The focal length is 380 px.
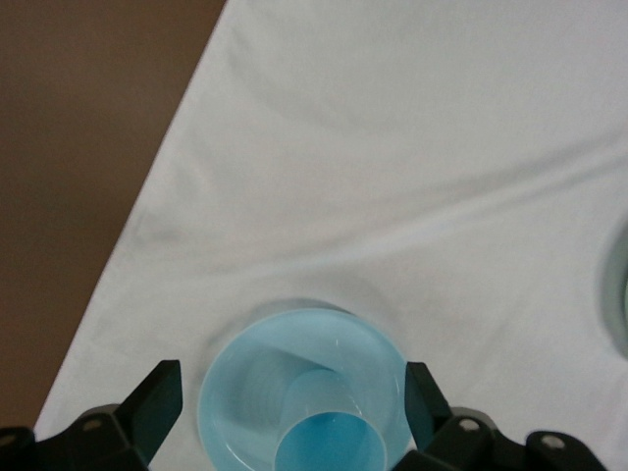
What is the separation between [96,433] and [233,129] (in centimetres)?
24.6

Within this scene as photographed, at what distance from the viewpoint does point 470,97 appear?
31.8 centimetres

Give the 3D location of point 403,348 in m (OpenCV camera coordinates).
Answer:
(0.077, 0.097, 0.339)

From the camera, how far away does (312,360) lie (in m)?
0.328

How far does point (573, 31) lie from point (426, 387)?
34.5 cm

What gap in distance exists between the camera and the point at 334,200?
318 millimetres

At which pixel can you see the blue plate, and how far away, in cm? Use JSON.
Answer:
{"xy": [240, 377], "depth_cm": 32.3}

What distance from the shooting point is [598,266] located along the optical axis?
1.140 ft

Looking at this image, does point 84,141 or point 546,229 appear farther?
point 546,229

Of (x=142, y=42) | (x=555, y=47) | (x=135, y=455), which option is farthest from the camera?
(x=555, y=47)

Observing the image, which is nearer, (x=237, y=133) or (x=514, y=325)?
(x=237, y=133)

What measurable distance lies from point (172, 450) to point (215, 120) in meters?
0.286

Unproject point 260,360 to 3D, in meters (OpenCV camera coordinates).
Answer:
(-0.048, 0.103, 0.322)

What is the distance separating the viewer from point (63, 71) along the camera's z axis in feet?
0.943

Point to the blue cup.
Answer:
(330,442)

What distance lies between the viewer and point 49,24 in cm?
28.3

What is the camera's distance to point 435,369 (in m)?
0.345

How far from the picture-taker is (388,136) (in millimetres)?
315

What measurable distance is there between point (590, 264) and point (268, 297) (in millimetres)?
294
